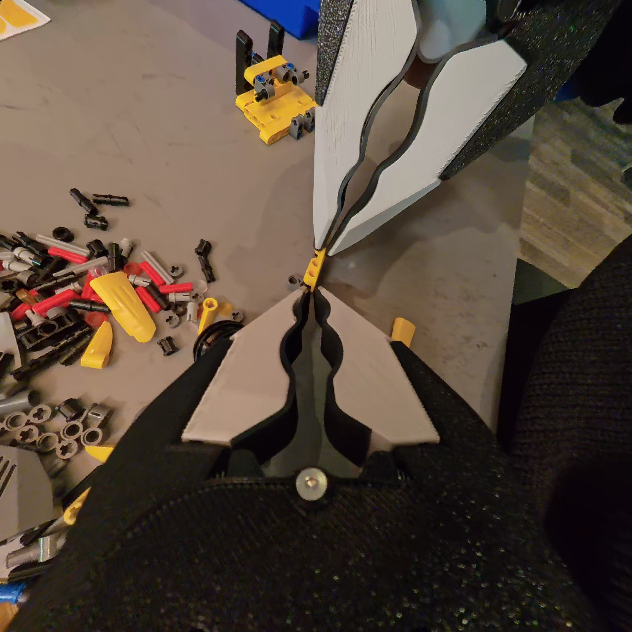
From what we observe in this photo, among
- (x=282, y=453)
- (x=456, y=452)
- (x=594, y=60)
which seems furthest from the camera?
(x=594, y=60)

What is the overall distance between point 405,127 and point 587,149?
2940 millimetres

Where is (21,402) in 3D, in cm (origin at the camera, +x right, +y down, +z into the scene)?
(-12.0, 3.5, 10.8)

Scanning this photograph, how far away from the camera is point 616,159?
2166 millimetres

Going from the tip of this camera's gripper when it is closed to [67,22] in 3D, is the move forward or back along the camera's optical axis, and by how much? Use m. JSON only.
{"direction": "forward", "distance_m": 0.027}

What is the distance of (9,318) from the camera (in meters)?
0.116

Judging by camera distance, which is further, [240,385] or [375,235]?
[375,235]

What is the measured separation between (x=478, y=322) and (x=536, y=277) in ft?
0.876

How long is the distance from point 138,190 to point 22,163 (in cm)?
5.6

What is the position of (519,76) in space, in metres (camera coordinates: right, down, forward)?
(0.071, -0.083, 0.092)

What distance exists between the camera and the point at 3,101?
0.152m

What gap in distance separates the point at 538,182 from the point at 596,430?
7.320ft

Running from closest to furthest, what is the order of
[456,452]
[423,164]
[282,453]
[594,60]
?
[456,452], [423,164], [282,453], [594,60]

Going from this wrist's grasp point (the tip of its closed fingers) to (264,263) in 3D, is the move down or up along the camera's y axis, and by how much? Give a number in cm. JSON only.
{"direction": "up", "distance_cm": 1.9}

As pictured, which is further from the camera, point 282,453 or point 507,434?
point 507,434

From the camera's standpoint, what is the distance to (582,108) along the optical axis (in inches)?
90.18

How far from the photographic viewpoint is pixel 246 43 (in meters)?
0.172

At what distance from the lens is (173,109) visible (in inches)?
7.25

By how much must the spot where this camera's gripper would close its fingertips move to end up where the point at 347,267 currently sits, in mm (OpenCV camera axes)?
(22, -20, 33)

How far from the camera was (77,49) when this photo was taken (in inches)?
6.94

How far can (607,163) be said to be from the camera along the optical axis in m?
2.098

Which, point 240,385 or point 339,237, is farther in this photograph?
point 339,237

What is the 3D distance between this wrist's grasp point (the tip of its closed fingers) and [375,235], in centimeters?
8.2

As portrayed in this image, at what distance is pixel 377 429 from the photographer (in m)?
0.066

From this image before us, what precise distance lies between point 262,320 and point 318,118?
0.285ft

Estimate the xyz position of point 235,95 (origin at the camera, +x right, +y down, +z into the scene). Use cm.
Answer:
(-6.2, -17.0, 20.5)

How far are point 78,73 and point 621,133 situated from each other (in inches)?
154.60
